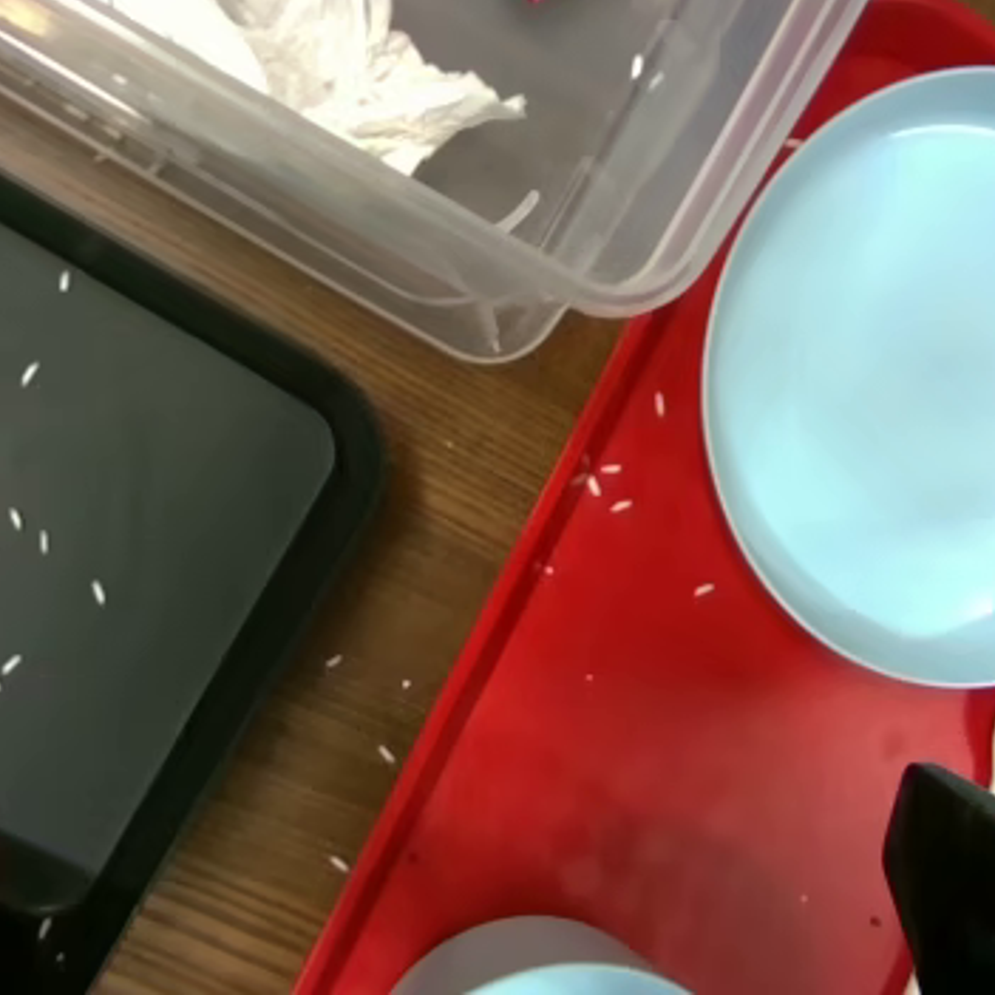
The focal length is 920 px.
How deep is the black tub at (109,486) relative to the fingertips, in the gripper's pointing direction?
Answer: Approximately 15.7 cm.
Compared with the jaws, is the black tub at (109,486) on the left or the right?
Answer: I'd say left.
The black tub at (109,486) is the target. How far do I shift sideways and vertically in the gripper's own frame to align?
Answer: The gripper should go 9.3 cm to the left and 3.9 cm down.
